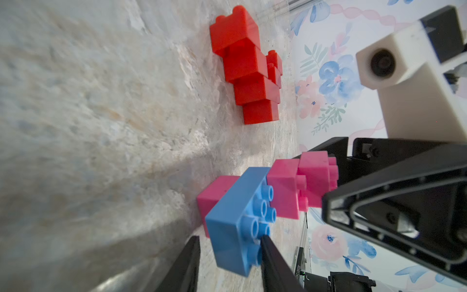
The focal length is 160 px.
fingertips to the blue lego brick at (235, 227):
2.6 cm
